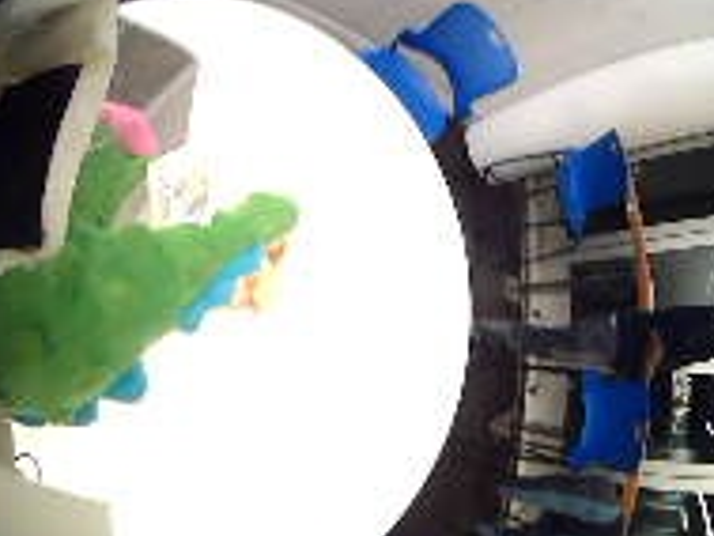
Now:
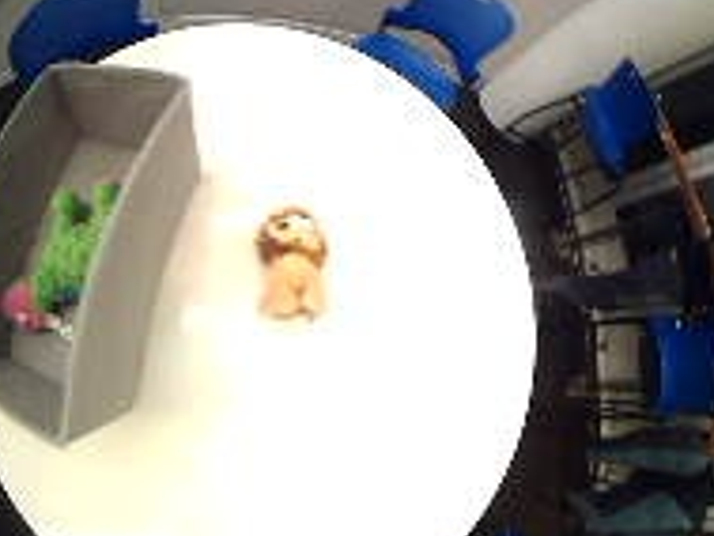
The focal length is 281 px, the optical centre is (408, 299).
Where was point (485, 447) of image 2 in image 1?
[400, 465]
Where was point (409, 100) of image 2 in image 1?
[398, 125]
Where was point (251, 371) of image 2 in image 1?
[189, 352]
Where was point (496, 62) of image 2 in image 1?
[491, 104]
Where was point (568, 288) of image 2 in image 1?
[507, 330]
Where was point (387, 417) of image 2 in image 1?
[311, 421]
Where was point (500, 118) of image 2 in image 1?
[480, 158]
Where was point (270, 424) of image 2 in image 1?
[197, 407]
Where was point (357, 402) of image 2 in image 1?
[284, 401]
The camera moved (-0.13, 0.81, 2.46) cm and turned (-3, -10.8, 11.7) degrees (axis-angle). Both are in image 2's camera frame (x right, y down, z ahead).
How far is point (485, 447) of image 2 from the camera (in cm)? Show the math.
Same point in image 1: (400, 465)
Lens distortion: too large to triangulate
Estimated depth ≈ 46.9 cm
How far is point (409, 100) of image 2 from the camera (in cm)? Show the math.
Same point in image 1: (398, 125)
Lens distortion: too large to triangulate
Estimated depth ≈ 51.8 cm
